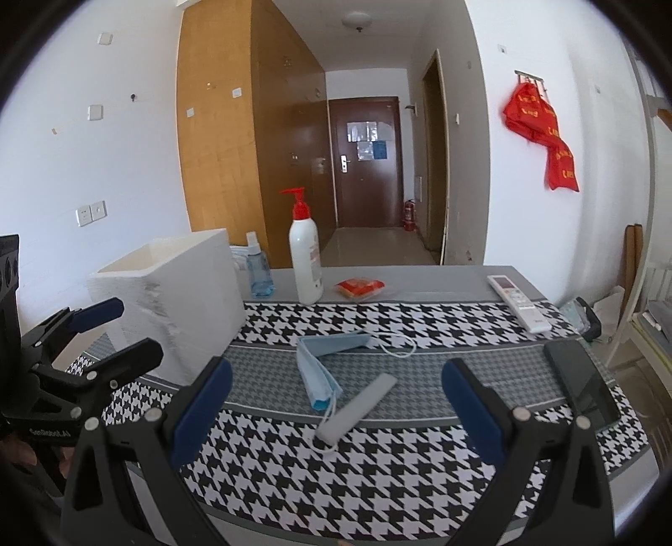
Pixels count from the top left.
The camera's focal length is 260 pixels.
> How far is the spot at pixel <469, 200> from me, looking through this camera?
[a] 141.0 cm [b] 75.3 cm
[a]
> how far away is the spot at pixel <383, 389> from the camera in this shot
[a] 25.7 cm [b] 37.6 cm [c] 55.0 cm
[a]
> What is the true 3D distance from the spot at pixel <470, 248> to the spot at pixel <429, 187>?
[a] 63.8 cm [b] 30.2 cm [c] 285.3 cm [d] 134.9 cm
[d]
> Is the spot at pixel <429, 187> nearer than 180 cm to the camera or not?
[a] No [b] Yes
[a]
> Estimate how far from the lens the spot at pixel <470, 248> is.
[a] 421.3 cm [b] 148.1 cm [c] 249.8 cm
[b]
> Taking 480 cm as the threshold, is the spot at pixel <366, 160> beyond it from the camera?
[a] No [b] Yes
[a]
